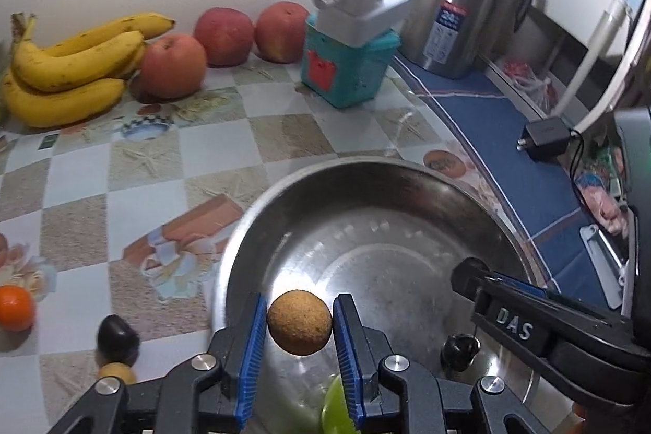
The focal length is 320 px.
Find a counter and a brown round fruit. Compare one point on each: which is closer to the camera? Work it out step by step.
Counter: at (81, 184), depth ≈ 22.9 cm
Brown round fruit: at (300, 322), depth ≈ 11.2 cm
Compare the depths: 11.2 < 22.9
Answer: brown round fruit
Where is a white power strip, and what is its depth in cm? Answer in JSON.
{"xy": [363, 7], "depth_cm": 21.2}
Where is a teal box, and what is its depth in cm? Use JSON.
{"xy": [345, 66], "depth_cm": 27.7}
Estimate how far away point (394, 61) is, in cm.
41.0
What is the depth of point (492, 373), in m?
0.181
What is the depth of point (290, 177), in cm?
22.0
